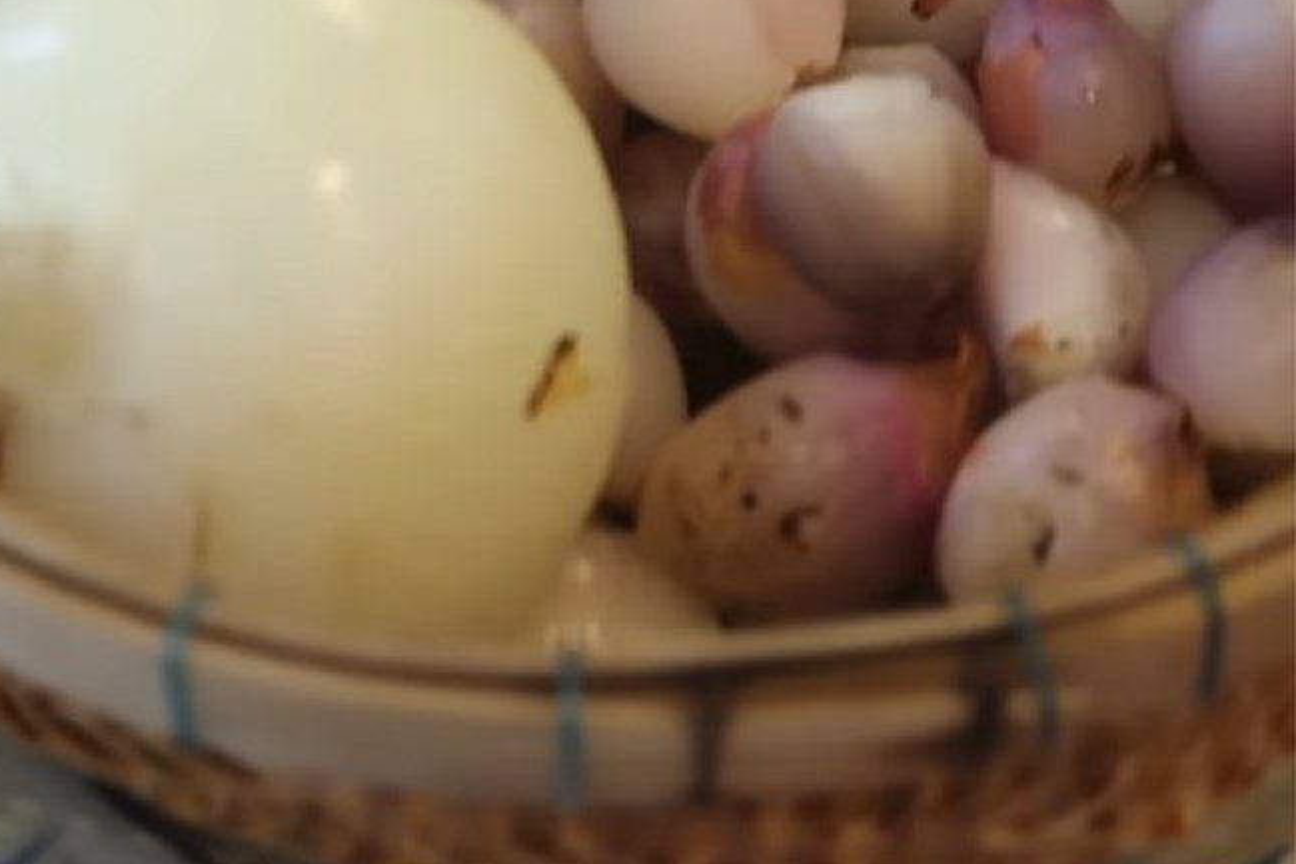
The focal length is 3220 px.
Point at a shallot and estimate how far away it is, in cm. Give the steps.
Location: (813, 485)
Edge pixels: (661, 561), (981, 398)
Size in pixels = √((981 − 661)² + (561 − 398)²) = 359 px
Actual size ≈ 3.8 cm
Distance from the camera = focal length × actual size / size in pixels = 3220 × 3.8 / 359 = 34.1 cm
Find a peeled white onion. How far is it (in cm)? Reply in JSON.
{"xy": [246, 264], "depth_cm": 31.0}
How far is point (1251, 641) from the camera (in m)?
0.28
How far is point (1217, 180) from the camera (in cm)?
36.8
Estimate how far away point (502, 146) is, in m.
0.33
